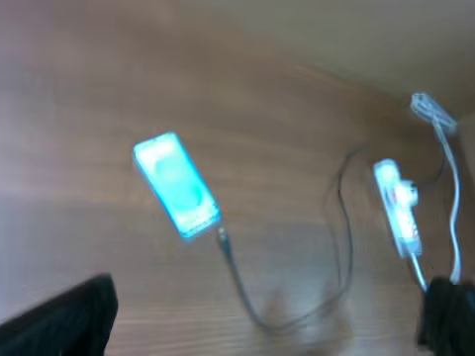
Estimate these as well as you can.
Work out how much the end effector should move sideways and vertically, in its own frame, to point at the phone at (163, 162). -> left: 16.5 cm, then down: 11.4 cm
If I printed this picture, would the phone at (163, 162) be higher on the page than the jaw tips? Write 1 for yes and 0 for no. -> 1
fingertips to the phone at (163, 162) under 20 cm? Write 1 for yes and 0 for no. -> 0
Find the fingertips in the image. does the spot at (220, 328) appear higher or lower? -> lower
